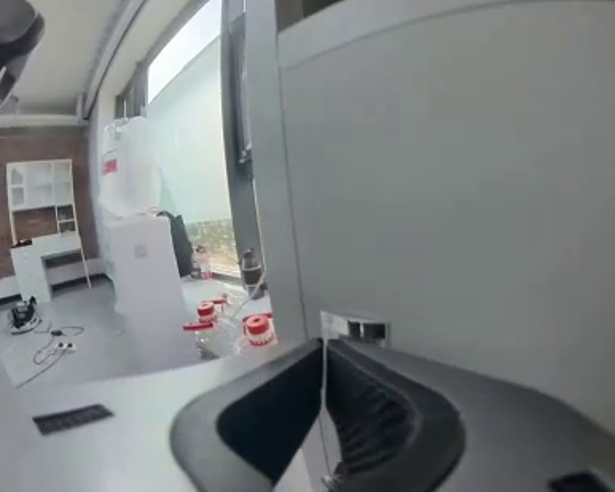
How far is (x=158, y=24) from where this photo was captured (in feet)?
4.785

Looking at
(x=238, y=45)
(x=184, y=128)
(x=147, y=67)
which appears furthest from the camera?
(x=147, y=67)

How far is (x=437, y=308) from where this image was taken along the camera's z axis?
0.100 metres

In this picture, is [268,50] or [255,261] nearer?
[268,50]

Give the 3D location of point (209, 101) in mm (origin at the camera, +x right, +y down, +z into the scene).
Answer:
(-659, -930, 1358)

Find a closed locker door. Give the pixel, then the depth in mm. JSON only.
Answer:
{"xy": [532, 179], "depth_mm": 64}

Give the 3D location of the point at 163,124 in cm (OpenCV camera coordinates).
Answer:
(-129.8, -103.6, 181.3)

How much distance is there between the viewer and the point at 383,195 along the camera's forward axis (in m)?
0.101

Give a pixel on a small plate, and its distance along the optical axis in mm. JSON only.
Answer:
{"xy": [354, 328], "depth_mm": 134}

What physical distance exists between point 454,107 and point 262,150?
104mm

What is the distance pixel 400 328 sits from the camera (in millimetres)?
114

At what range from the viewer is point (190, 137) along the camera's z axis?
156.8 cm

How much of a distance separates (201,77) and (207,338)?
1633 millimetres

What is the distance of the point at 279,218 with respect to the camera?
0.140 metres

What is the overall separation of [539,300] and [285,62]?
169mm

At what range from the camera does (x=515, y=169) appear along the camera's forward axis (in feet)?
0.220

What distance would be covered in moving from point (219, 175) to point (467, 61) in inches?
61.20

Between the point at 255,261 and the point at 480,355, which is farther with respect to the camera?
the point at 255,261

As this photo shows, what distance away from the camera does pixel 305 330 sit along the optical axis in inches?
6.04
